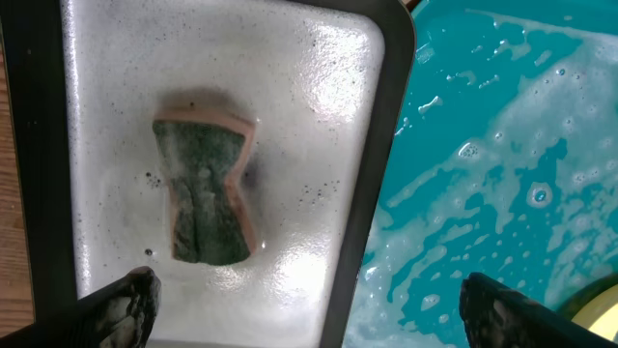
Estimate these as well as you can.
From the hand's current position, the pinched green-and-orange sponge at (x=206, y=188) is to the left.
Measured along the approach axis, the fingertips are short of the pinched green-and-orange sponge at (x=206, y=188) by 84 millimetres.
